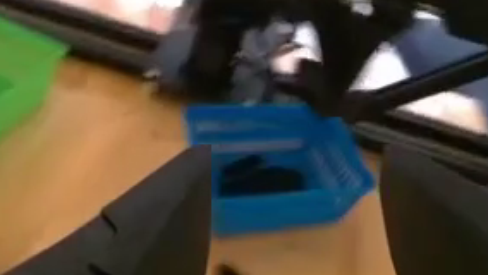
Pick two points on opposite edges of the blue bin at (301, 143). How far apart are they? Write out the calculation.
Physical size ≈ 11.8 cm
Opposite edges: (274, 105), (289, 228)
Apparent size = √((289 − 274)² + (228 − 105)²) = 124 px
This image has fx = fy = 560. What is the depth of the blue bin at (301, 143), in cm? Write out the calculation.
Distance from the camera = focal length × physical size / apparent size = 560 × 11.8 / 124 = 53.3 cm
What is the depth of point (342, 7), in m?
0.32
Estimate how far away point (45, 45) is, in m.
0.53
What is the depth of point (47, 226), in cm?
42.9
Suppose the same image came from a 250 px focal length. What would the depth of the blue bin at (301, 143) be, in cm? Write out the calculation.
Distance from the camera = focal length × physical size / apparent size = 250 × 11.8 / 124 = 23.8 cm
